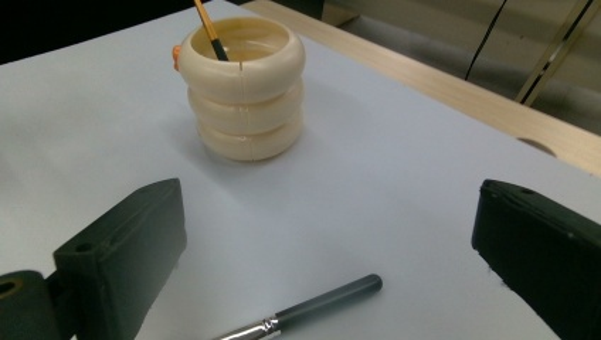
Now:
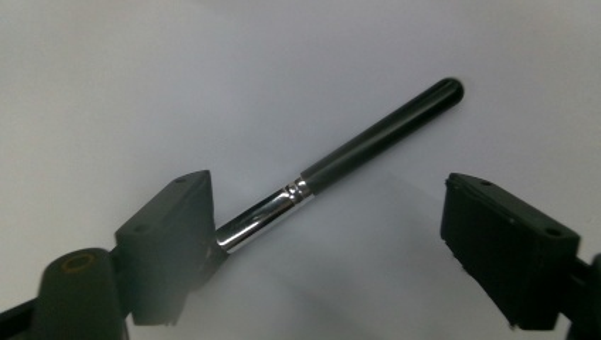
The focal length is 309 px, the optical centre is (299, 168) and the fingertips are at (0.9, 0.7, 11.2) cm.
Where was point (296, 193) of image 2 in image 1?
[270, 327]
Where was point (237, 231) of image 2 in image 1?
out of view
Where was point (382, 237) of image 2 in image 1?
out of view
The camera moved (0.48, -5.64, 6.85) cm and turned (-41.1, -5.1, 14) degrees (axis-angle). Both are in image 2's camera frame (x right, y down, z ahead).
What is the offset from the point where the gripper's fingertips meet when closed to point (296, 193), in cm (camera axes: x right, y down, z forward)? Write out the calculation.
Match in image 1: (270, 327)
Lens distortion: small
Without the rotation = (270, 327) rotated by (41.1, 5.1, -14) degrees = (309, 92)
Parallax in y = 92 - 193 = -101 px
Pixels from centre = 92 - 168 = -76 px
Depth = (focal length * move down - pixels from centre * move ahead) / parallax = (309 * (-5.64) - (-76) * 6.85) / (-101) = (-1742.76 - (-520.6)) / (-101) = -1222.16 / (-101) = 12.1 cm
Right of the camera = (x - centre x) * depth / focal length = (296 - 299) * 12.1 / 309 = -0.1 cm
Down from the camera = (y - centre y) * depth / focal length = (193 - 168) * 12.1 / 309 = 1.0 cm
Offset = (right, down, depth) - fingertips = (-0.1, 1.0, 12.1) - (0.9, 0.7, 11.2) = (-1.0, 0.3, 0.9) cm
Is that point where the fingertips would close? maybe
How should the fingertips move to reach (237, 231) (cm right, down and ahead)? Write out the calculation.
Match in image 1: out of view, so can't triangulate
Depth by eye ≈ 13.2 cm
Right of the camera = (x - centre x) * depth / focal length = (237 - 299) * 13.2 / 309 = -2.6 cm
Down from the camera = (y - centre y) * depth / focal length = (231 - 168) * 13.2 / 309 = 2.7 cm
Offset = (right, down, depth) - fingertips = (-2.6, 2.7, 13.2) - (0.9, 0.7, 11.2) = (-3.5, 2.0, 2.0) cm
Is that point where the fingertips would close? no
